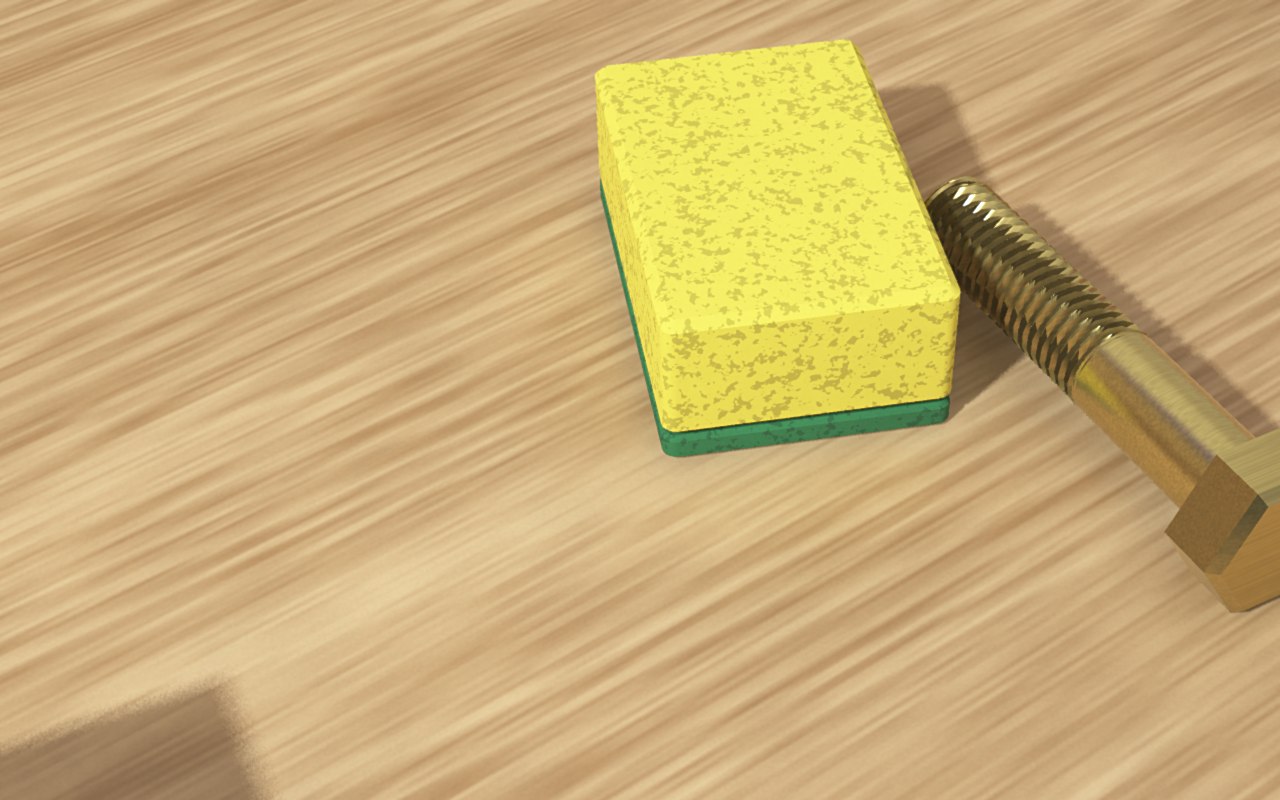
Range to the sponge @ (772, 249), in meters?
Roughly 0.441 meters

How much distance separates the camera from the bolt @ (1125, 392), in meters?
Roughly 0.427 meters

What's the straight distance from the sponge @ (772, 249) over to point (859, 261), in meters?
Roughly 0.017 meters

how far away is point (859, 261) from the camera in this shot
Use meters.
Roughly 0.437 meters

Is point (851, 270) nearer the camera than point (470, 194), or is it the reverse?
Point (851, 270)

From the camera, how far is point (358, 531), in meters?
Roughly 0.436 meters

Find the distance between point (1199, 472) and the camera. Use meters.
Roughly 0.411 meters

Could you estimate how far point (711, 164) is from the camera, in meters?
Roughly 0.462 meters

